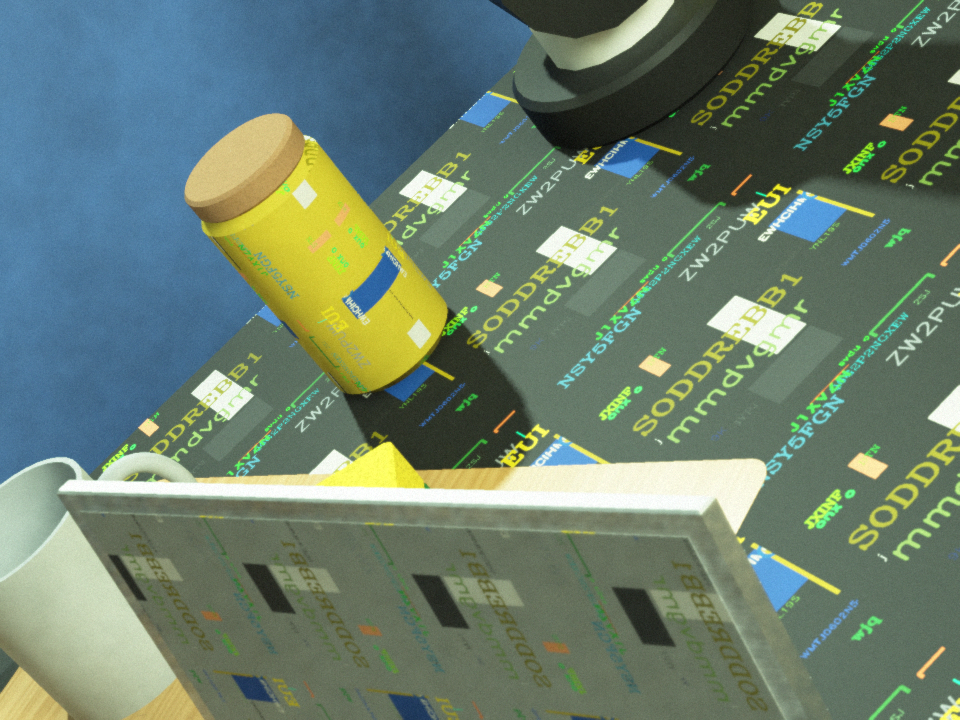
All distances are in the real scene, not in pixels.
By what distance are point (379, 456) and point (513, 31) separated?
24.03 inches

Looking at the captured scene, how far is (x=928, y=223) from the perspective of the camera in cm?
110.2

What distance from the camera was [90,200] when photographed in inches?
62.60

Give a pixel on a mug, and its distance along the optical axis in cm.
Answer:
[73,596], 116.0 cm

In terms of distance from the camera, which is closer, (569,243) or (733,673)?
(733,673)

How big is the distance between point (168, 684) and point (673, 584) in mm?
532

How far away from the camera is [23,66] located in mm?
1548

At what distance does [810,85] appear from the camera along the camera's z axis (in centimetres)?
125.1

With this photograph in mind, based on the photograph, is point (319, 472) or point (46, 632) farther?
point (319, 472)

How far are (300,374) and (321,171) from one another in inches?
6.23

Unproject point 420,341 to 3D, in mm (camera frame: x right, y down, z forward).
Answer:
(-31, -10, 1267)

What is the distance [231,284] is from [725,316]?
58.0 centimetres

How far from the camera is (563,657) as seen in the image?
2.541 ft

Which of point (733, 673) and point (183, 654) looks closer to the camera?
point (733, 673)

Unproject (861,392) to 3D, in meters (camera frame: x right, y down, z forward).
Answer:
(0.162, 0.014, 1.042)

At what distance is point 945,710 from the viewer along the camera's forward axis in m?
0.879

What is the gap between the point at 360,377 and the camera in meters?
1.270

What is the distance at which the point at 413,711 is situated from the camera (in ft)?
2.814
